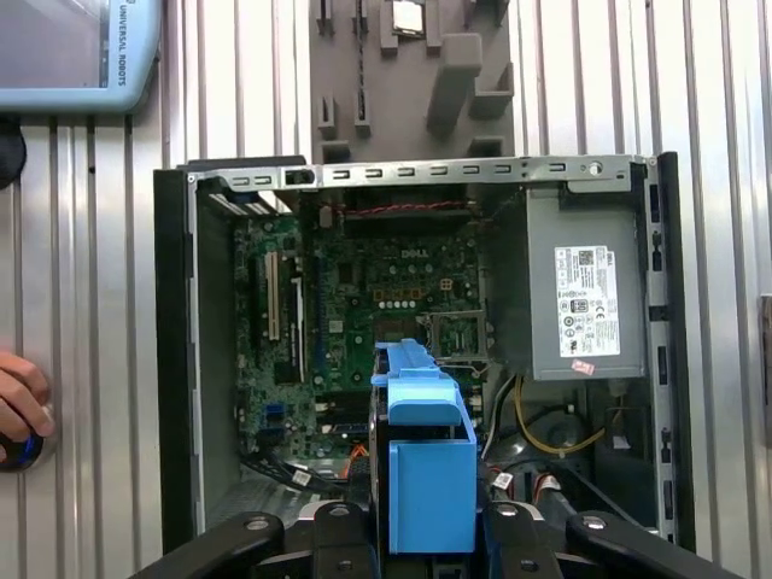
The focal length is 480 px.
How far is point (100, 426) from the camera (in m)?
0.495
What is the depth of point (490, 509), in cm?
11.6
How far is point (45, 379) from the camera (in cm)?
49.4
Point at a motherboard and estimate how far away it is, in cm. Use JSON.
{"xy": [326, 290], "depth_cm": 47.9}
